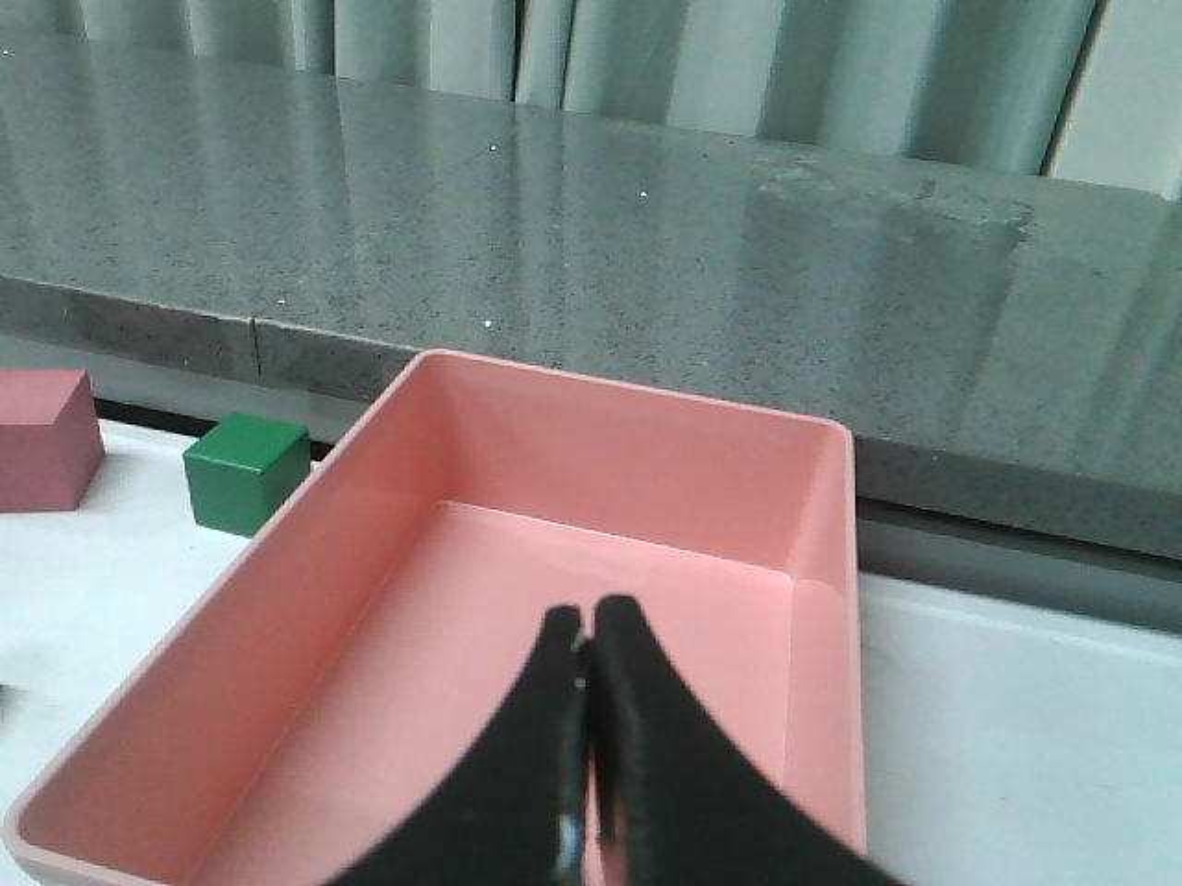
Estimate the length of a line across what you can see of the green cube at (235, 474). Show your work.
True size ≈ 7.3 cm
Edge pixels: (194, 516), (288, 422)
Apparent size = √((288 − 194)² + (516 − 422)²) = 133 px
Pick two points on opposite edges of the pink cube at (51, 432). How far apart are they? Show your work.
True size ≈ 8.1 cm
Edge pixels: (51, 370), (51, 510)
Apparent size = 510 − 370 = 140 px
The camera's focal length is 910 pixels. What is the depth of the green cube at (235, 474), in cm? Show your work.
Depth = focal length × true size ÷ apparent size = 910 × 7.3 ÷ 133 = 49.9 cm
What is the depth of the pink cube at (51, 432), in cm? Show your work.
Depth = focal length × true size ÷ apparent size = 910 × 8.1 ÷ 140 = 52.6 cm
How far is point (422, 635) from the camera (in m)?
0.455
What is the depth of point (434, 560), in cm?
50.5
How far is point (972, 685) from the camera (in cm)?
46.8
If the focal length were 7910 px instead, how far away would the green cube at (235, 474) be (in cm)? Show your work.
Depth = focal length × true size ÷ apparent size = 7910 × 7.3 ÷ 133 = 434.2 cm
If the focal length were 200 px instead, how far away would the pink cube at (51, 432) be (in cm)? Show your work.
Depth = focal length × true size ÷ apparent size = 200 × 8.1 ÷ 140 = 11.6 cm
